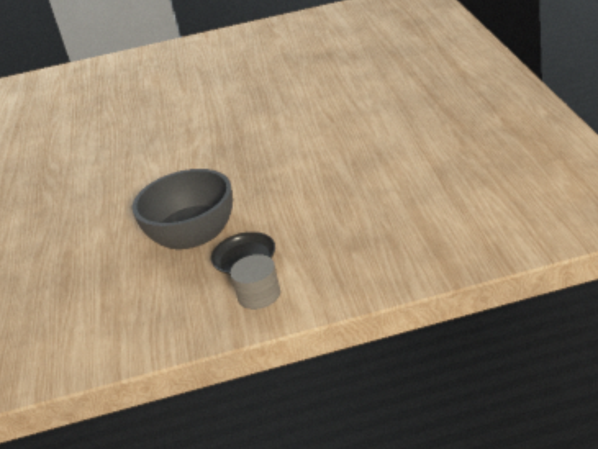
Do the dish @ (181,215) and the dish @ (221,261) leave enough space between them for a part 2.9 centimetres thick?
Nope.
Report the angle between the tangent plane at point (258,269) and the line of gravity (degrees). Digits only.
89
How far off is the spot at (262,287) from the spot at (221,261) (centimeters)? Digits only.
8.5
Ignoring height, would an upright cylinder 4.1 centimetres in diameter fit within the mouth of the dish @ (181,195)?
Yep.
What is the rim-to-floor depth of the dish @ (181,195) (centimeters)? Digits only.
3.5
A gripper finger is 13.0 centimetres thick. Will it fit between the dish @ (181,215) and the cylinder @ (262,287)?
Nope.
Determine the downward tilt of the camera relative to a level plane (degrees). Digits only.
35
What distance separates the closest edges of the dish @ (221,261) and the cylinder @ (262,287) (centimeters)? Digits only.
0.5
